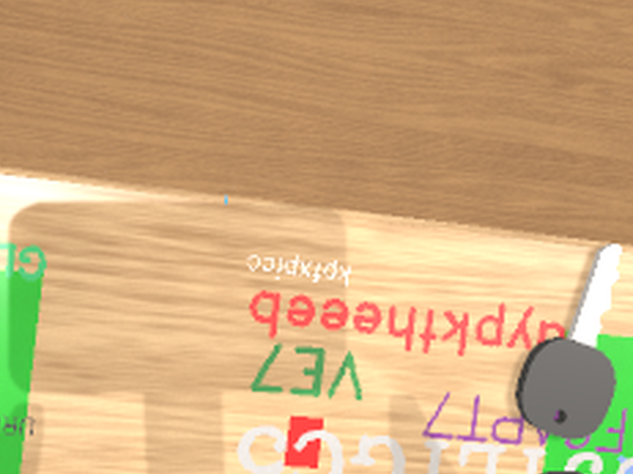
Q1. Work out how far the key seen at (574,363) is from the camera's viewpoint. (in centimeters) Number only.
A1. 24.6

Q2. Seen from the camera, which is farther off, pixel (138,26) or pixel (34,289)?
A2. pixel (138,26)

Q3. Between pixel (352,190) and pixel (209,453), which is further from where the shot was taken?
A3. pixel (352,190)

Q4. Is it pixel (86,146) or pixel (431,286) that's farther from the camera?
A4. pixel (86,146)

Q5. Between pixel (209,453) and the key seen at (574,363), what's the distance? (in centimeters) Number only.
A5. 10.4

